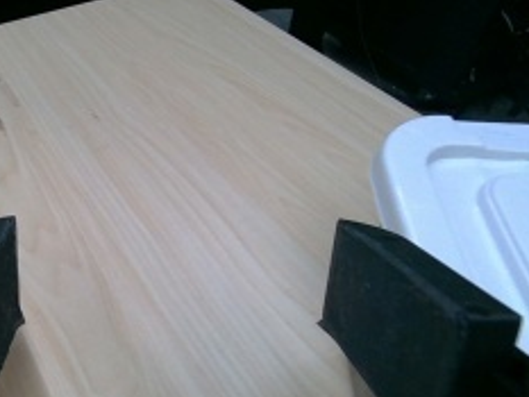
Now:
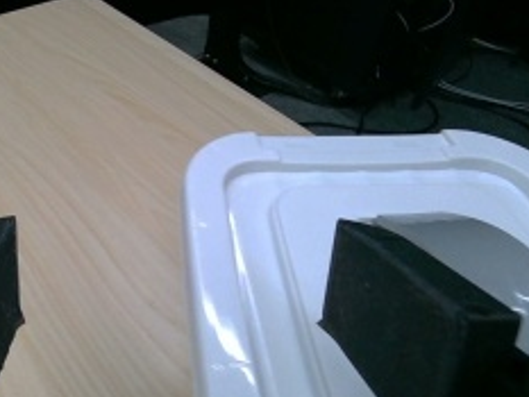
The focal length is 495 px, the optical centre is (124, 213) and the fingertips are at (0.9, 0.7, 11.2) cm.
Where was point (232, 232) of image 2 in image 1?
[444, 216]
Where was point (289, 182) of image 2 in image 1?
[494, 170]
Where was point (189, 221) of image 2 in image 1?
[397, 201]
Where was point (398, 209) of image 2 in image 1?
out of view
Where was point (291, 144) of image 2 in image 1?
[492, 130]
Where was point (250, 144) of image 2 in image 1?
[448, 127]
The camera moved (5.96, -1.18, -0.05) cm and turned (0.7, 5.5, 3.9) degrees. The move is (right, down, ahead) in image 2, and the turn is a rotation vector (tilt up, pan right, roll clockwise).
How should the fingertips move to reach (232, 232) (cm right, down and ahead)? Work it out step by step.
In image 1: (444, 216)
Lens distortion: small
With the camera's turn undone = (444, 216) rotated by (-0.7, -5.5, -3.9) degrees = (380, 203)
Parallax in x = 380 − 232 = 148 px
Pixels from centre = 380 − 124 = 256 px
Depth = (focal length × move right − pixels from centre × move ahead) / parallax = (495 × 5.96 − 256 × (-0.05)) / 148 = (2950.2 − (-12.8)) / 148 = 2963 / 148 = 20.0 cm
Right of the camera = (x − centre x) × depth / focal length = (232 − 124) × 20.0 / 495 = 4.4 cm
Down from the camera = (y − centre y) × depth / focal length = (232 − 213) × 20.0 / 495 = 0.8 cm
From the fingertips = (right, down, depth) − fingertips = (4.4, 0.8, 20.0) − (0.9, 0.7, 11.2) = (3.5, 0.1, 8.8) cm
If I closed now, would that point be between the fingertips? no
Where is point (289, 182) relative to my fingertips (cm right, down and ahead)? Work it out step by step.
In image 1: (494, 170)
Lens distortion: small
With the camera's turn undone = (494, 170) rotated by (-0.7, -5.5, -3.9) degrees = (421, 157)
Parallax in x = 421 − 289 = 132 px
Pixels from centre = 421 − 124 = 297 px
Depth = (focal length × move right − pixels from centre × move ahead) / parallax = (495 × 5.96 − 297 × (-0.05)) / 132 = (2950.2 − (-14.85)) / 132 = 2965.05 / 132 = 22.5 cm
Right of the camera = (x − centre x) × depth / focal length = (289 − 124) × 22.5 / 495 = 7.5 cm
Down from the camera = (y − centre y) × depth / focal length = (182 − 213) × 22.5 / 495 = -1.4 cm
From the fingertips = (right, down, depth) − fingertips = (7.5, -1.4, 22.5) − (0.9, 0.7, 11.2) = (6.6, -2.1, 11.3) cm
If I closed now, would that point be between the fingertips? no
